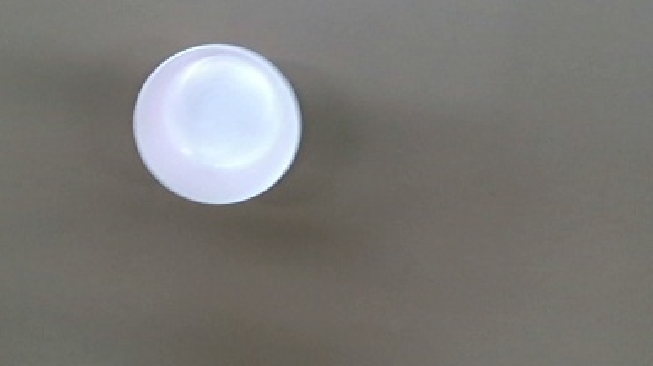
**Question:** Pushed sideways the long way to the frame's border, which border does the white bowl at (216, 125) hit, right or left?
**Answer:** right

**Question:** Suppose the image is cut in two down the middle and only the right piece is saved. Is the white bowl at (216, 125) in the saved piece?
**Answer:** no

